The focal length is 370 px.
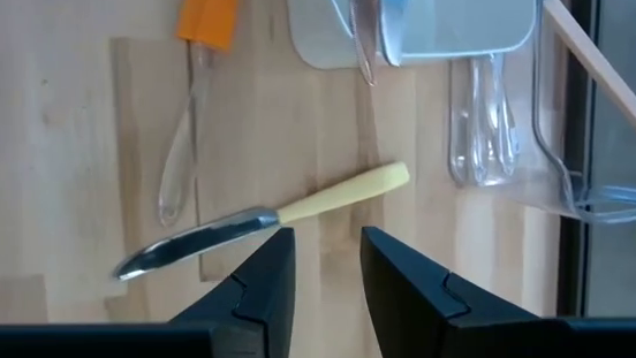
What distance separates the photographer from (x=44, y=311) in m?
0.206

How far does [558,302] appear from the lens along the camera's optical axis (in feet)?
1.310

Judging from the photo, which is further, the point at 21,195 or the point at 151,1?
the point at 151,1

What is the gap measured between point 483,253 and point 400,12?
0.247 meters

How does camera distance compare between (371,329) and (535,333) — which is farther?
(371,329)

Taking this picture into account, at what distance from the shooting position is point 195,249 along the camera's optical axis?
23.9 cm

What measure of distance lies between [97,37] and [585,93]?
1.368 feet

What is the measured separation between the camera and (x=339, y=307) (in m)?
0.290

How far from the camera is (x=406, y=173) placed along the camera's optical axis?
0.296 meters

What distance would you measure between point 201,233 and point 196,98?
0.086 metres

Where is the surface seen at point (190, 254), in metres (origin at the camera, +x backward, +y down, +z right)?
(-0.239, 0.049, -0.082)

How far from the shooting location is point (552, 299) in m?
0.398

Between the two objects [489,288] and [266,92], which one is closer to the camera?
[266,92]

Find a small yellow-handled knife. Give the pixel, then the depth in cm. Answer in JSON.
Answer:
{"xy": [266, 222], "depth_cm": 25.7}

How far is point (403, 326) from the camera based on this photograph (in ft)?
0.256

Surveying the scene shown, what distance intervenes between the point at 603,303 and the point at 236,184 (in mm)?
398

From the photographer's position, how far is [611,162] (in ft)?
1.213

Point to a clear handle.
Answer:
[203,52]

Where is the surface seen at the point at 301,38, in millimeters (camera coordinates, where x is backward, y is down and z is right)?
(-259, -97, -12)
